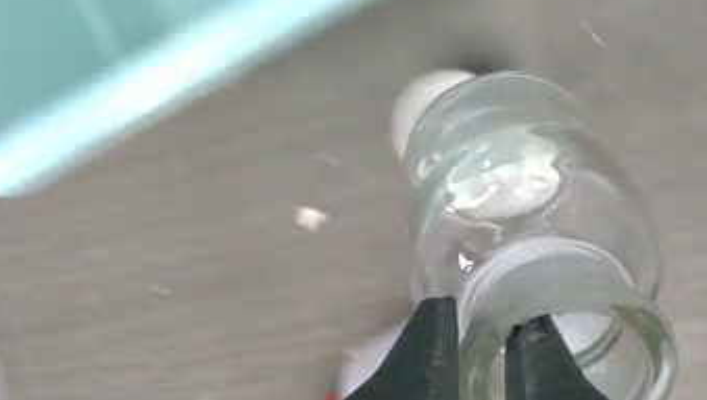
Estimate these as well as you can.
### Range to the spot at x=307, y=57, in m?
0.388 m

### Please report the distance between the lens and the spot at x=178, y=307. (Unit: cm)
43.0 cm

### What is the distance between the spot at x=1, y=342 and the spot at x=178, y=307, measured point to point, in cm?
9.9 cm

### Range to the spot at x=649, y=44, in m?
0.339 m

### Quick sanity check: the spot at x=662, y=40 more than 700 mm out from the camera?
no

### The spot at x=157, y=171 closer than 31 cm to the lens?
no

